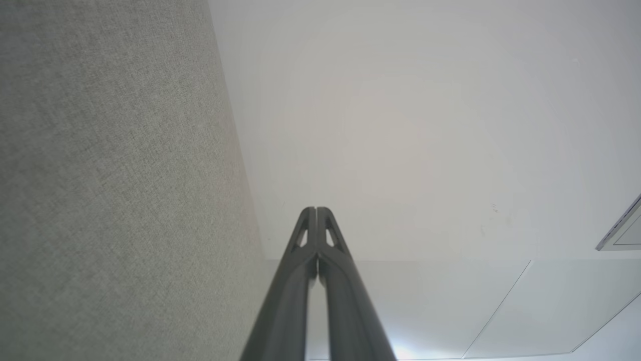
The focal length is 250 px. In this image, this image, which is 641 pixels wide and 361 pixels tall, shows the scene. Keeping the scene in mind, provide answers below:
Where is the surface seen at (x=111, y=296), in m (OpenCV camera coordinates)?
(-0.132, 0.066, 0.148)

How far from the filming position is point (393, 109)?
0.483 m

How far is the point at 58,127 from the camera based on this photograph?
0.118 m

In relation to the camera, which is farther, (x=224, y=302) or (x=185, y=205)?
(x=224, y=302)

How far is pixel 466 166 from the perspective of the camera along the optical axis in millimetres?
522

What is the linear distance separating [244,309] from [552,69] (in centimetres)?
68.6

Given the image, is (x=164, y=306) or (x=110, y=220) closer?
(x=110, y=220)

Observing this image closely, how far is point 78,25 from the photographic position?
127mm

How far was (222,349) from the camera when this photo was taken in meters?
0.300

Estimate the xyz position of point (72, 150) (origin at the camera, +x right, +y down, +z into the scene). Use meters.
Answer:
(-0.134, -0.022, 0.126)

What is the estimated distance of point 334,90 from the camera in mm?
475

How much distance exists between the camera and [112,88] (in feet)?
0.496

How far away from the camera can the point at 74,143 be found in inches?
5.01

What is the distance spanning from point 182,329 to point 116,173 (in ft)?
0.492

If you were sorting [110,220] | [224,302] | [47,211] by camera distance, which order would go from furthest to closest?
1. [224,302]
2. [110,220]
3. [47,211]

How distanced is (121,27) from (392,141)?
459 mm

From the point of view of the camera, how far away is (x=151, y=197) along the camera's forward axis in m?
0.185

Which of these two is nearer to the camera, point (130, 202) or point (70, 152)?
point (70, 152)

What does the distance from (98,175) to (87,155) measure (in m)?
0.013

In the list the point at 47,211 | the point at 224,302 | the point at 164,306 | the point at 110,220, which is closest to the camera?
the point at 47,211

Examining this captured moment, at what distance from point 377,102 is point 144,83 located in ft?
1.306

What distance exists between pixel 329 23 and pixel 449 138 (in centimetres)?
31.9

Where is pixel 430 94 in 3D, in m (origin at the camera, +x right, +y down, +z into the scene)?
(0.210, -0.187, 0.465)
